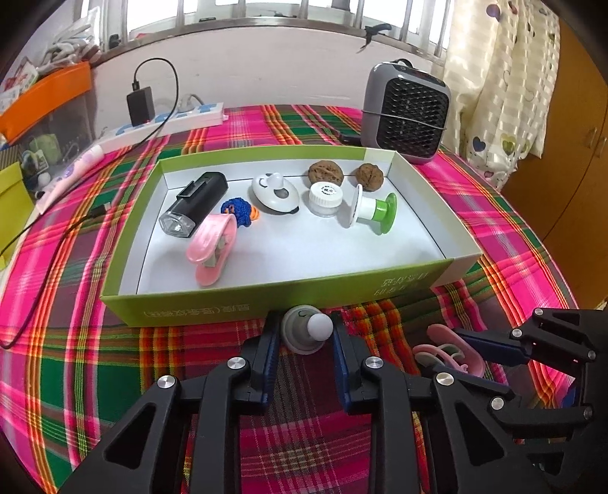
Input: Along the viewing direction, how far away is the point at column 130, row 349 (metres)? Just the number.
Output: 0.103
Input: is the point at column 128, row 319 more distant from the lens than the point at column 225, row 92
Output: no
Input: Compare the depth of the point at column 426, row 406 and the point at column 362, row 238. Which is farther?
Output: point at column 362, row 238
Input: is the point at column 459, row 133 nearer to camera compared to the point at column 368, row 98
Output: no
